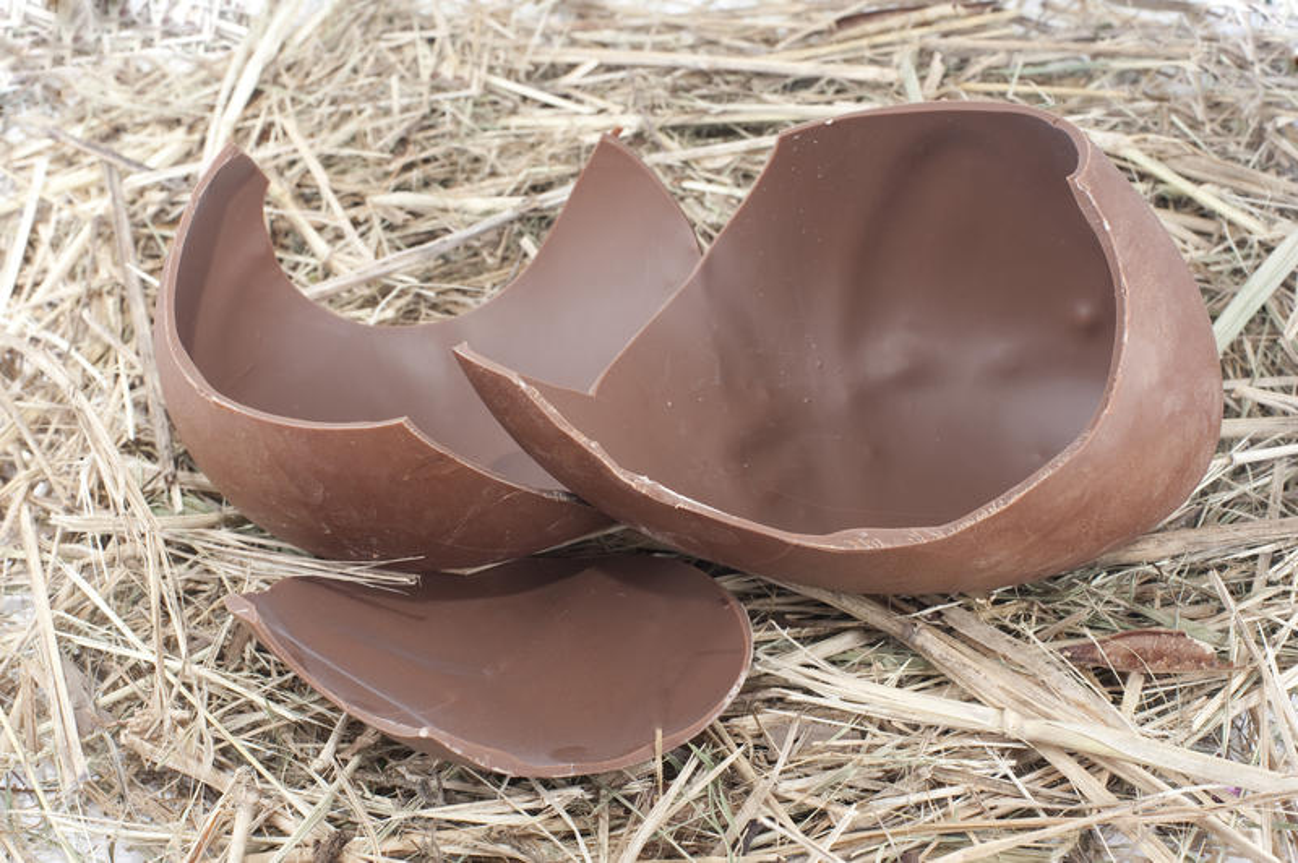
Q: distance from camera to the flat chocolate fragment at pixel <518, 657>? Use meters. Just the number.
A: 0.369
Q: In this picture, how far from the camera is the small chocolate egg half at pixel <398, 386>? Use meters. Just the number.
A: 0.417
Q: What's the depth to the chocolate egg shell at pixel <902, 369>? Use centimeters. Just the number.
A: 42.4
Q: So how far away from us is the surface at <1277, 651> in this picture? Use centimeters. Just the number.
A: 36.9
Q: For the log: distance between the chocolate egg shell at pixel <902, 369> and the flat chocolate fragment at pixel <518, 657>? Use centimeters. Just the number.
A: 10.8
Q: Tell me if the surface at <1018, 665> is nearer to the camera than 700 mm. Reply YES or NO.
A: YES.
